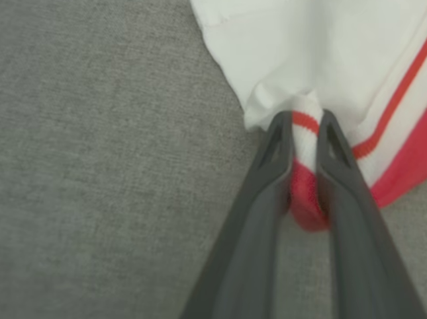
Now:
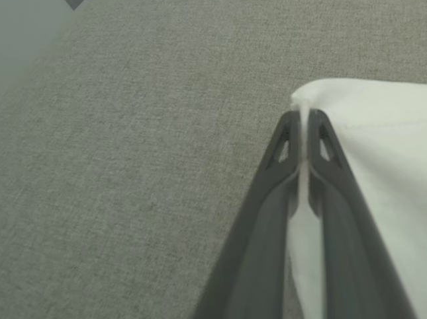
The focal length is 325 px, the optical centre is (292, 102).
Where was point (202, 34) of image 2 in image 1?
out of view
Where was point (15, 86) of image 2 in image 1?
out of view
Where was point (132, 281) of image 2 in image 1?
out of view
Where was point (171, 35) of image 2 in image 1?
out of view
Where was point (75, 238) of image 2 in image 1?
out of view
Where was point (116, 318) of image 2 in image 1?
out of view
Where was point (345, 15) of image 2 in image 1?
out of view
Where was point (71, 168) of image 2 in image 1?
out of view
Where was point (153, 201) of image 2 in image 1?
out of view
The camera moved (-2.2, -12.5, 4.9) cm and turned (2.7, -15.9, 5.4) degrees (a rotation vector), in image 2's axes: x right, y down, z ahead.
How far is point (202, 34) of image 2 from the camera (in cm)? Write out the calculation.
Same point in image 1: out of view, so can't triangulate
Depth ~ 22.1 cm
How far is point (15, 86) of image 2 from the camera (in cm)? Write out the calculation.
Same point in image 1: out of view, so can't triangulate
Depth ~ 23.1 cm
